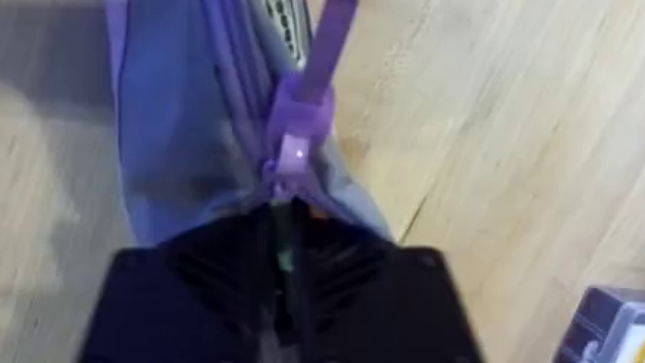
Input: Find the depth of the bag near (188, 99). A rough figure will do.
Output: Depth: 0.18 meters.
Input: How far back from the lens is point (337, 221)? A rough figure will do.
Output: That's 0.17 meters.
Input: Find the depth of point (157, 200). A rough figure will do.
Output: It's 0.20 meters away.
Input: Length of the straight line joining the bag near (188, 99) and point (335, 38)? A rough figure will do.
Output: It comes to 0.06 meters.
Input: distance from camera to point (523, 228)? A rough figure will do.
Output: Around 0.33 meters.
Input: From the camera, how far is point (200, 41)? A rough figure will do.
Output: It's roughly 0.18 meters from the lens.
Input: Out of point (335, 38) and point (609, 259), which is closer in?
Output: Point (335, 38) is closer to the camera.
Input: i need the depth for point (297, 22)
A rough figure will do.
Output: About 0.19 meters from the camera.
